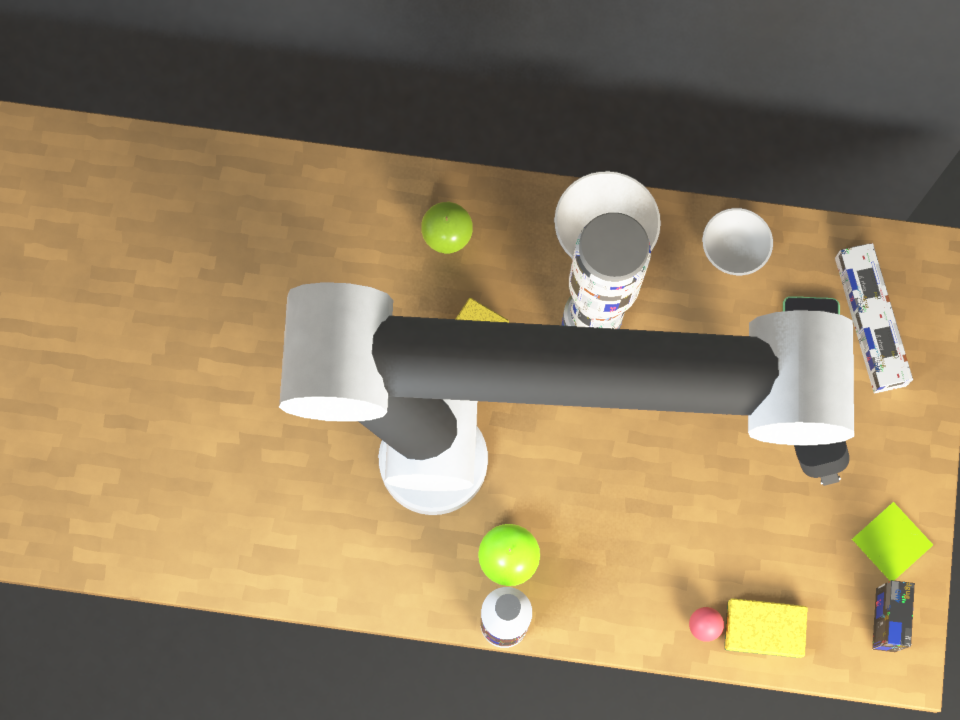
Q: What is the Euclidean distance between the bottle located at (x=505, y=616) and the bowl located at (x=737, y=241)? Answer in a sentence.
A: Going straight from the bottle located at (x=505, y=616) to the bowl located at (x=737, y=241) covers 0.63 m.
Q: Quick one: depth of the jar located at (x=609, y=264)? Answer in a sentence.
A: By my estimate, the jar located at (x=609, y=264) is 1.94 m from the camera.
Q: please estimate depth for the bottle located at (x=505, y=616)
Answer in a sentence.
A: In camera coordinates, the bottle located at (x=505, y=616) has a depth of 2.03 m.
Q: Has the ball located at (x=706, y=624) got more than 4 m of space between it and the camera?
A: no
Q: How far does the camera sit from the bowl located at (x=737, y=241)? Answer in a sentence.
A: The z-distance from the camera to the bowl located at (x=737, y=241) is 2.34 m.
Q: What's the z-distance of the spot at pixel (x=411, y=302) from the camera? Answer in a sentence.
A: The distance between the lens and the spot at pixel (x=411, y=302) is 2.32 m.
Q: From this vantage point, how far off is the spot at pixel (x=451, y=203)? Answer in a sentence.
A: From the lens, the spot at pixel (x=451, y=203) is about 2.30 m away.
